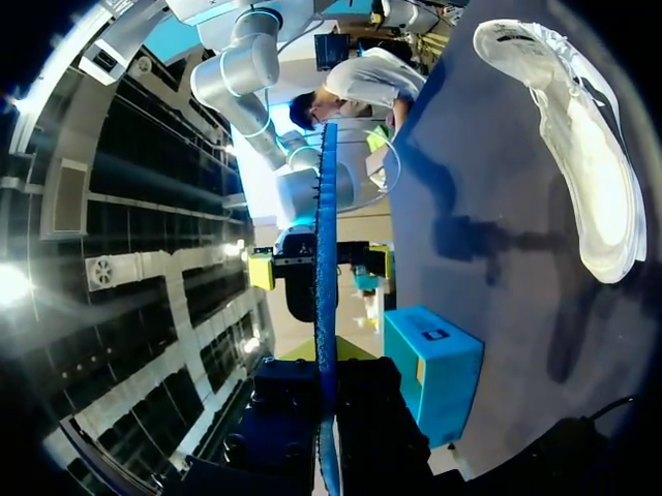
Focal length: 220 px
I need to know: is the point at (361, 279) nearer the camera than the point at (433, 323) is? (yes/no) no
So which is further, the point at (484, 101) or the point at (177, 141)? the point at (177, 141)
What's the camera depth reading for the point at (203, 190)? 3.63 metres
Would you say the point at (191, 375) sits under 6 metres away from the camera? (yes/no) yes
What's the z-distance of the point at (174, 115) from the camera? 2.65 metres
